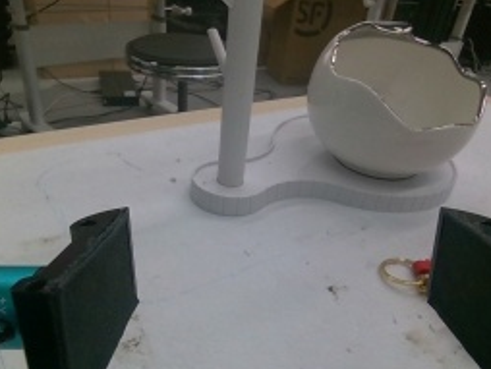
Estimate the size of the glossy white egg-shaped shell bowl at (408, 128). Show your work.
Physical size ≈ 12.3 cm
Edges: (318, 63), (462, 146)
Apparent size = √((462 − 318)² + (146 − 63)²) = 166 px
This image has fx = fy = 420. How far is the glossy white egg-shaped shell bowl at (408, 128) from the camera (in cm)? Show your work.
Distance = focal length × physical size / apparent size = 420 × 12.3 / 166 = 31.1 cm
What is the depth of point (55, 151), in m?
0.35
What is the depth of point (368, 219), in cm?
31.7
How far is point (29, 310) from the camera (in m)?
0.07
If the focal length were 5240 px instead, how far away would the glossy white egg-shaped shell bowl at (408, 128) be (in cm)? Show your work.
Distance = focal length × physical size / apparent size = 5240 × 12.3 / 166 = 388.3 cm
